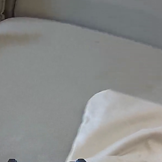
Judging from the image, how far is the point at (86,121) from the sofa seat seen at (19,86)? approx 15 centimetres
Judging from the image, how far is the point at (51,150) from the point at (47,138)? approx 2 centimetres
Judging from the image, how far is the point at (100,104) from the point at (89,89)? approx 7 centimetres
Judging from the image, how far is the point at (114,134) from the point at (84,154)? approx 7 centimetres
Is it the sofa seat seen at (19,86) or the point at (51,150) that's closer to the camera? That's the point at (51,150).
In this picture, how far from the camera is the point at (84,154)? It's 24 centimetres away.
